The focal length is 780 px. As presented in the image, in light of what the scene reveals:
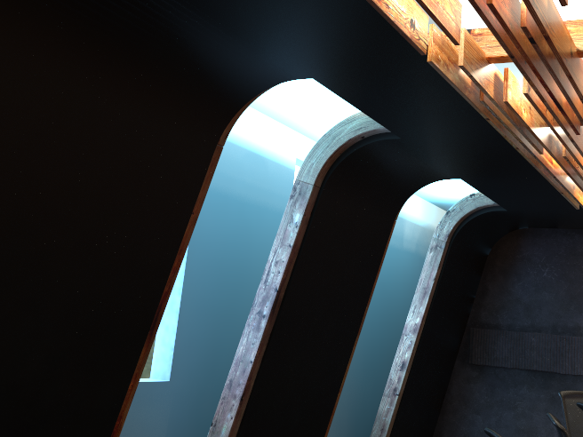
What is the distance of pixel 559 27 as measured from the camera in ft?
11.6

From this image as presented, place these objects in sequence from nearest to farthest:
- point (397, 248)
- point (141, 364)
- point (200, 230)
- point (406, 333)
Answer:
point (141, 364) → point (200, 230) → point (406, 333) → point (397, 248)

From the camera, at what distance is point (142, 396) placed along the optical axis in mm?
6314

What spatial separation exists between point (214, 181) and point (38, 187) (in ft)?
10.4

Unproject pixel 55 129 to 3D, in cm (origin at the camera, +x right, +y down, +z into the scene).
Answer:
(-116, -44, 388)

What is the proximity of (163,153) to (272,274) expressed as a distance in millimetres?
1912

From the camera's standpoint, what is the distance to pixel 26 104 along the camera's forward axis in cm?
369

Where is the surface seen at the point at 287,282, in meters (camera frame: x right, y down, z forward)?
(-0.03, 0.50, 6.23)

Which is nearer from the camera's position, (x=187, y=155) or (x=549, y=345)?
(x=187, y=155)

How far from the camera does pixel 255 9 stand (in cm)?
371

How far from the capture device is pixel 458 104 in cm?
490

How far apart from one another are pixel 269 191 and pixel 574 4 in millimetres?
4032

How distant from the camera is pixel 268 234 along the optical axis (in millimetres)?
7858

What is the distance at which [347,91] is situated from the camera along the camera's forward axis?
4866 millimetres

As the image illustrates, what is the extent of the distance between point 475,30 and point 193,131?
1778mm

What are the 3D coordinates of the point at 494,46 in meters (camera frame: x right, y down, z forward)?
(1.11, -0.94, 4.15)

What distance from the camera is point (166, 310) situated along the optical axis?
6.73m

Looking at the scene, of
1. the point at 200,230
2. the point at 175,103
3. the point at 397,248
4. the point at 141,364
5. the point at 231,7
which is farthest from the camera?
the point at 397,248

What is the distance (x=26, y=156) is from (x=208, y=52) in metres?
1.12

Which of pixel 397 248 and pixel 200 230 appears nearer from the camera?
pixel 200 230

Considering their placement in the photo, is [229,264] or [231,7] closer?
[231,7]

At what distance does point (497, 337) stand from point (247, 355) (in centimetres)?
499

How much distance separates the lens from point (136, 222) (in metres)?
4.56
